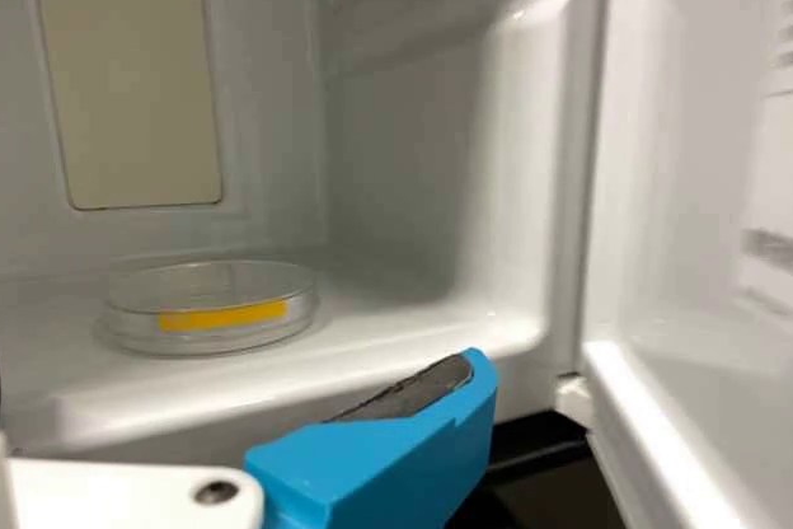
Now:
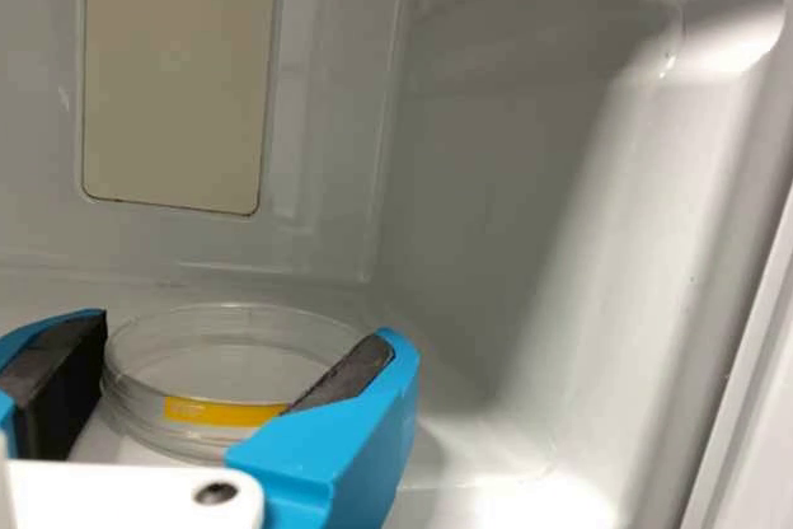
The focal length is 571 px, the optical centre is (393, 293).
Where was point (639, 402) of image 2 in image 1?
[532, 242]
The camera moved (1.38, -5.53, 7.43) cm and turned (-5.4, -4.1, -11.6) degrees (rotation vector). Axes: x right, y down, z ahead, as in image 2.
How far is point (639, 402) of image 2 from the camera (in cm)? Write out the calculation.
In image 1: (532, 242)
Lens distortion: small
Without the rotation = (532, 242) rotated by (5.4, 4.1, 11.6) degrees = (591, 220)
Parallax in y = 220 − 402 = -182 px
Pixels from centre = 220 − 293 = -73 px
Depth = (focal length × move down − pixels from centre × move ahead) / parallax = (571 × (-5.53) − (-73) × 7.43) / (-182) = (-3157.63 − (-542.39)) / (-182) = -2615.24 / (-182) = 14.4 cm
